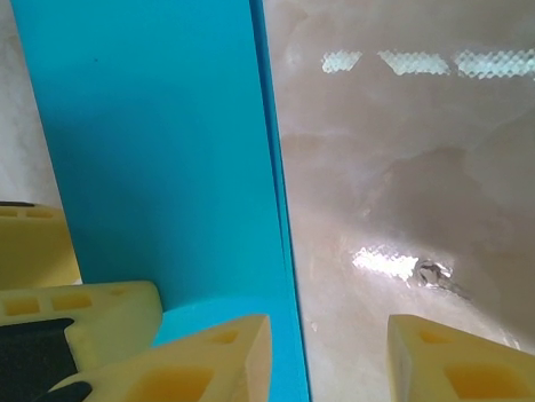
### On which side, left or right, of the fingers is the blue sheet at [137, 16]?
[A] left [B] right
A

